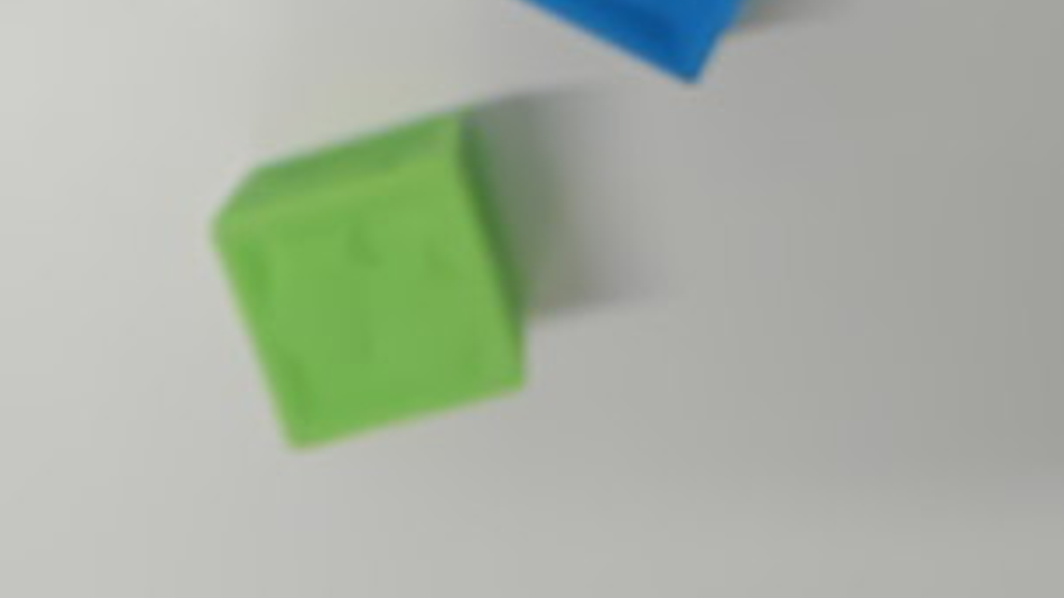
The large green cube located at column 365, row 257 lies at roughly 37.5 cm from the camera.
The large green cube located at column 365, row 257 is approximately 5.7 cm in width.
